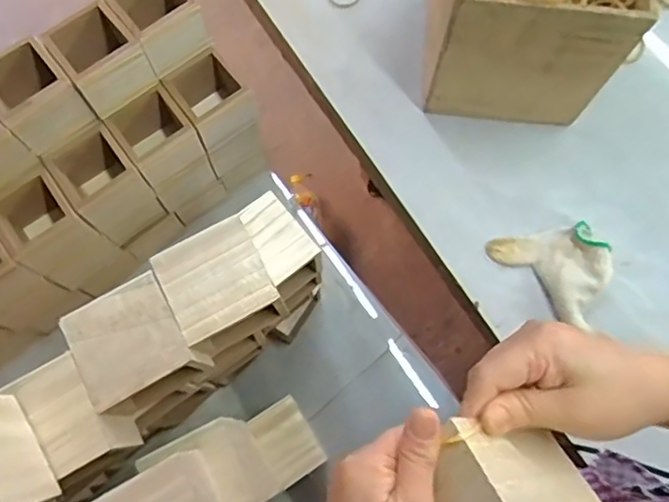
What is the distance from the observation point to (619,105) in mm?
844

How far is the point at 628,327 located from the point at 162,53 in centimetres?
68.6

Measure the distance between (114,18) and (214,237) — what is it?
0.365m

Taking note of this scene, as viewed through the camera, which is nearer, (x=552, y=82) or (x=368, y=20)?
(x=552, y=82)

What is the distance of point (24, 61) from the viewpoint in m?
0.720

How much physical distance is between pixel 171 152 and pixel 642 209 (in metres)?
0.647

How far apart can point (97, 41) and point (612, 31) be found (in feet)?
2.071

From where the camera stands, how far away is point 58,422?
19.41 inches

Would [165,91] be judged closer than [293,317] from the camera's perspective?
Yes

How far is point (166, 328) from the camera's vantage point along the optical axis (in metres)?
0.515

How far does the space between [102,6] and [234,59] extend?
129.8 cm

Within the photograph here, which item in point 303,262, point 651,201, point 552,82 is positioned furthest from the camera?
point 651,201

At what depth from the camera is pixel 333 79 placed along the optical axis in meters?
0.837

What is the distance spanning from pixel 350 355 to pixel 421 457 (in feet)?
2.200

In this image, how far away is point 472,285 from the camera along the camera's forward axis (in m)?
0.755

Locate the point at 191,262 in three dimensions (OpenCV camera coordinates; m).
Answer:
(-0.129, 0.009, 0.534)

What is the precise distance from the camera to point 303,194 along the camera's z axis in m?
1.568

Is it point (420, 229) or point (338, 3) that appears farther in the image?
point (338, 3)

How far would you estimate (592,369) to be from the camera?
1.142 feet

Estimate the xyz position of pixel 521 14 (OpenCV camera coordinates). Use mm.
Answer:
(197, -250, 612)

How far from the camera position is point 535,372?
0.355 meters

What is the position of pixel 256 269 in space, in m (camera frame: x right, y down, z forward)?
(-0.070, 0.016, 0.530)

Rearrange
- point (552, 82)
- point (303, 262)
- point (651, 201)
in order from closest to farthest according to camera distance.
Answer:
point (303, 262)
point (552, 82)
point (651, 201)
